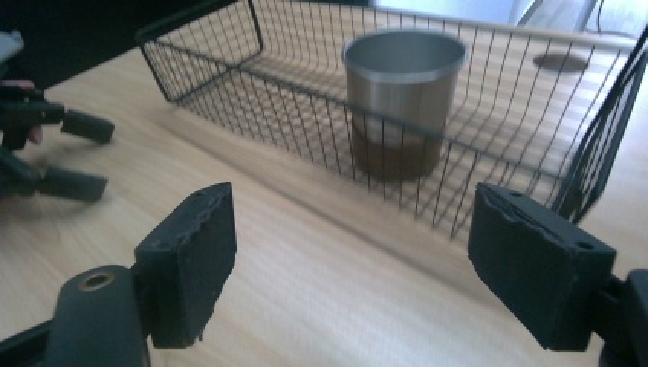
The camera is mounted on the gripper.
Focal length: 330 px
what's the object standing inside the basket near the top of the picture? a metal cup
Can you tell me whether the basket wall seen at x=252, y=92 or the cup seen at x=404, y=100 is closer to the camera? The cup is nearer.
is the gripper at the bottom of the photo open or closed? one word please open
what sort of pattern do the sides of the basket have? a wire grid
